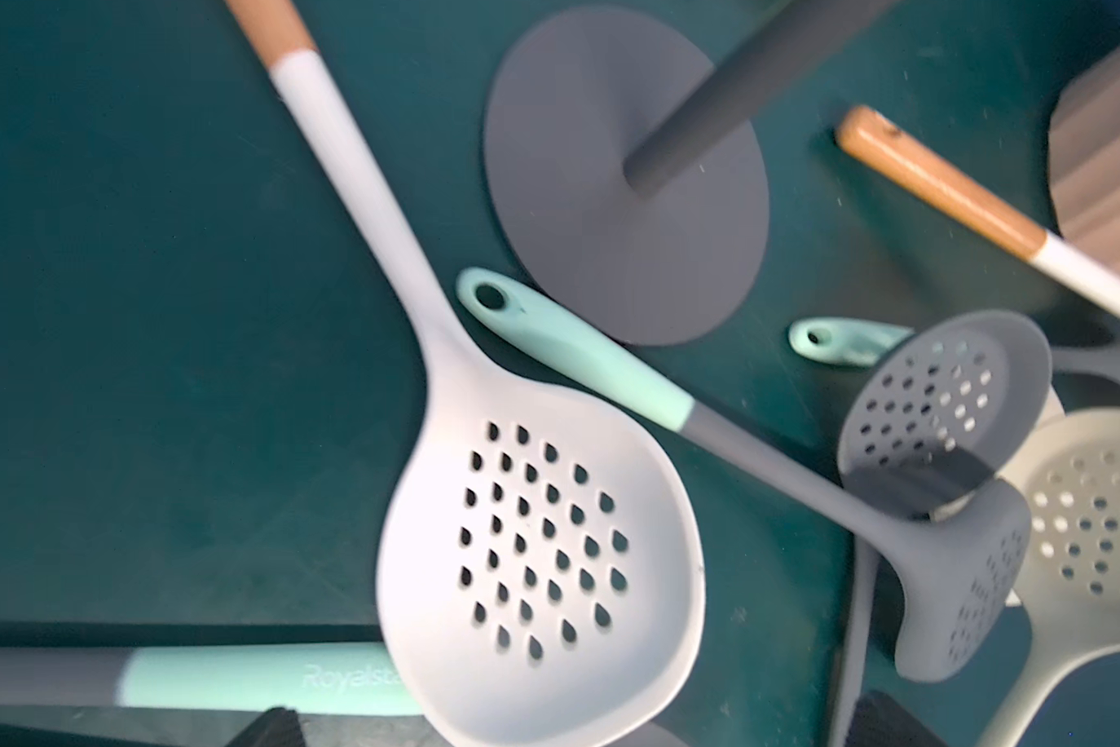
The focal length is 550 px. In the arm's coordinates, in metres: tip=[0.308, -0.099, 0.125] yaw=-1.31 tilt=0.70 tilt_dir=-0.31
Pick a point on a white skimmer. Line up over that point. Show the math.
White skimmer: at (535, 592)
Where the gripper would land: (448, 584)
Offset right in the picture ≈ 0.025 m
Offset up in the picture ≈ -0.002 m
Picture right, in the arm's axes = (cos(yaw), sin(yaw)) = (cos(-1.31), sin(-1.31)) = (0.258, -0.966)
Picture up, in the arm's axes = (-sin(yaw), cos(yaw)) = (0.966, 0.258)
Move = offset right * picture right + offset up * picture up = 0.025 * (0.258, -0.966) + (-0.002) * (0.966, 0.258) = (0.005, -0.025) m
Goal = tip + move = (0.308, -0.099) + (0.005, -0.025) = (0.313, -0.124) m
Length of the move = sqrt(0.005^2 + (-0.025)^2) = 0.025 m
Lined up before the move (within 0.02 m)? 0.025 >= 0.02, so no
